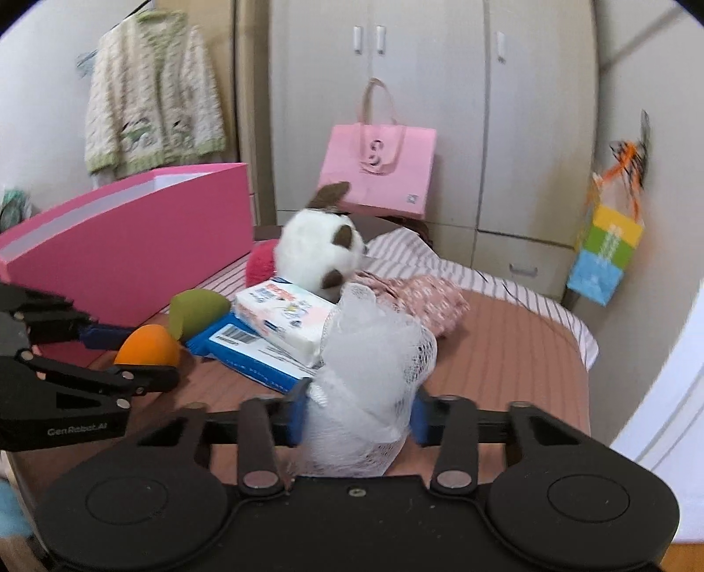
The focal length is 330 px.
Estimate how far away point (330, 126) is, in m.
0.914
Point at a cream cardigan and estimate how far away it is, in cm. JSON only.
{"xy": [155, 112], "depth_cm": 80.8}
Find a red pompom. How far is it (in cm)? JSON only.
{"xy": [260, 269], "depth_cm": 28.4}
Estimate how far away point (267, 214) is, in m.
1.306
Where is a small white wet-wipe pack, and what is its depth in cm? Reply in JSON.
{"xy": [280, 310], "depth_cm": 20.4}
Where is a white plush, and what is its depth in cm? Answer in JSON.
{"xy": [306, 253], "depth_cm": 23.8}
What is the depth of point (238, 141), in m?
0.806
